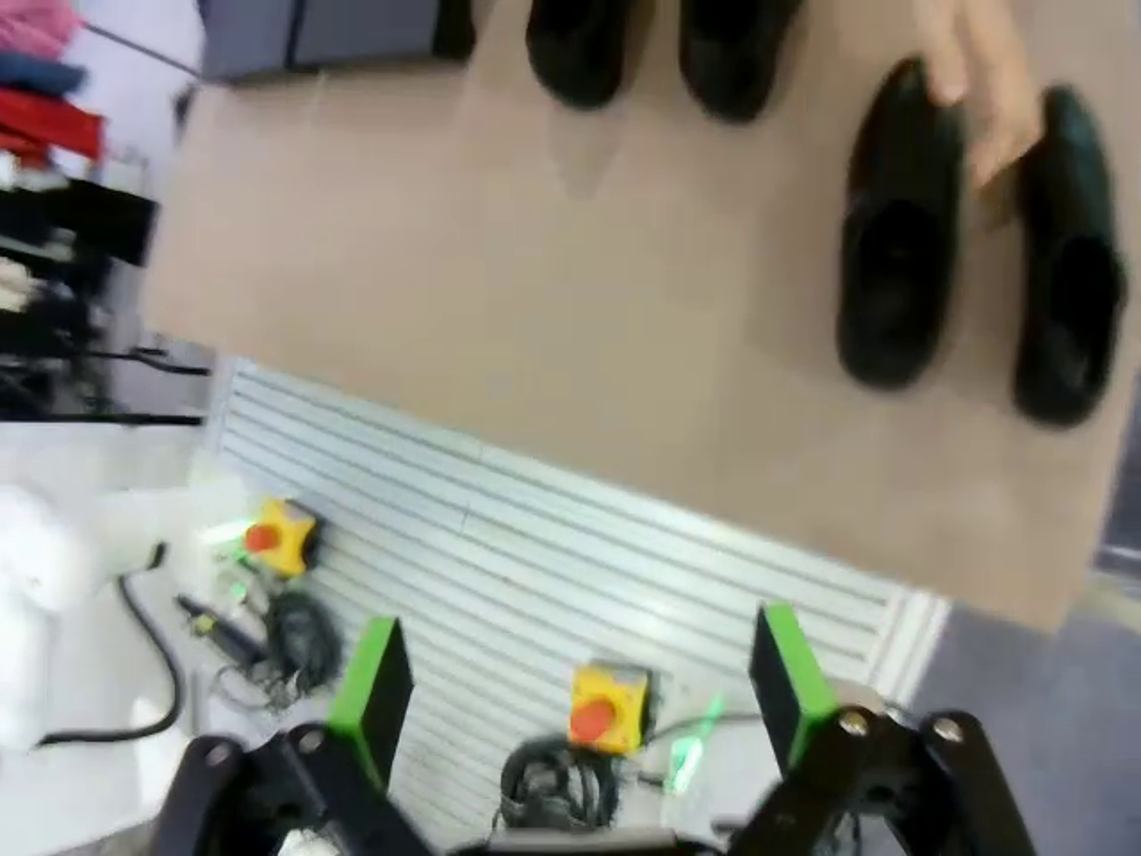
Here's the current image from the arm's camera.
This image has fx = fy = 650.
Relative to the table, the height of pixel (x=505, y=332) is 0 millimeters.
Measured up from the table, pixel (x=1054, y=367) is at 84 millimeters.
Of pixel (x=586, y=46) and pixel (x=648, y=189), pixel (x=586, y=46) is higher.
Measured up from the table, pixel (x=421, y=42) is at 63 millimeters.
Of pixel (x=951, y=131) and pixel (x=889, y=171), pixel (x=889, y=171) is higher.
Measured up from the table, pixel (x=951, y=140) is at 56 millimeters.
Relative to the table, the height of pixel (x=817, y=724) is 394 millimeters.
